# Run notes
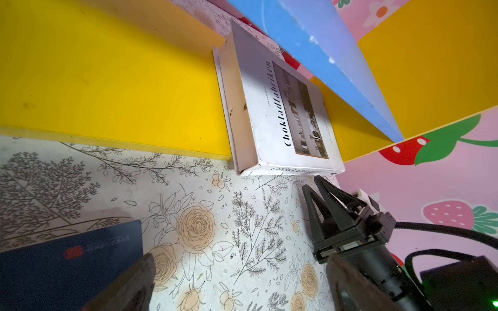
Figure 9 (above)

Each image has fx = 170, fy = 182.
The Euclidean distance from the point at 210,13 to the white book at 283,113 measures nine inches.
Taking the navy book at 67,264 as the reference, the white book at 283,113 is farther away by six inches.
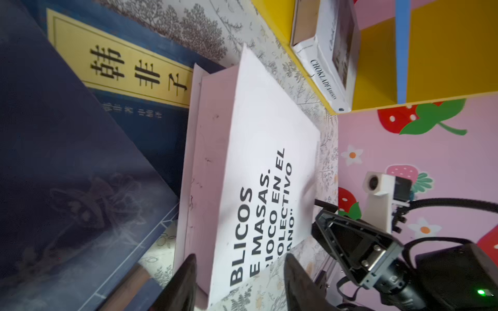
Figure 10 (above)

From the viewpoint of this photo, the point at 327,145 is eighteen inches away.
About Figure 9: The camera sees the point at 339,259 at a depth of three inches.
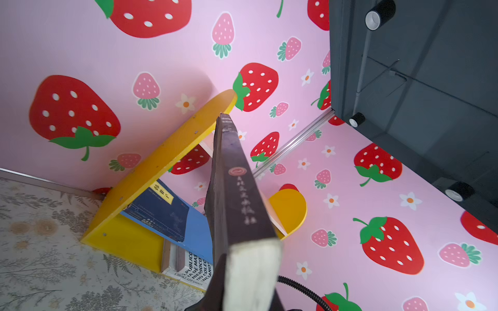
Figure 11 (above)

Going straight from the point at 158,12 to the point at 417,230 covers thirty-nine inches.
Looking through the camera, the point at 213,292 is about three inches away.
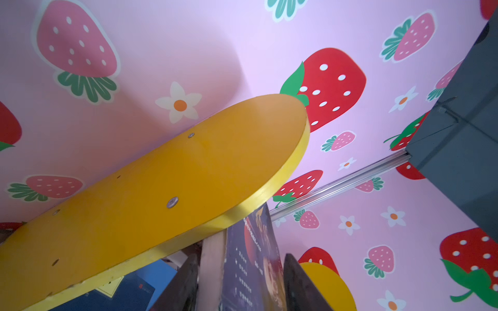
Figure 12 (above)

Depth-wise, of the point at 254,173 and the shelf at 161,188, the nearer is the point at 254,173.
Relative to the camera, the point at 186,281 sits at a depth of three inches.
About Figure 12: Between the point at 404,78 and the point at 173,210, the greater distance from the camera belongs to the point at 404,78.
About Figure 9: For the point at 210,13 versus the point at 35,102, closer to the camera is the point at 35,102.
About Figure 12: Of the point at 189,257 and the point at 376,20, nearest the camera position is the point at 189,257.
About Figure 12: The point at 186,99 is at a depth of ten inches.
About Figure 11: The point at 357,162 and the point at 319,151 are seven inches apart.
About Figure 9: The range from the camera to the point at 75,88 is five inches.
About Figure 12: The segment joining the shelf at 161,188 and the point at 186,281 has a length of five inches.
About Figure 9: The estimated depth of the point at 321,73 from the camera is four inches.
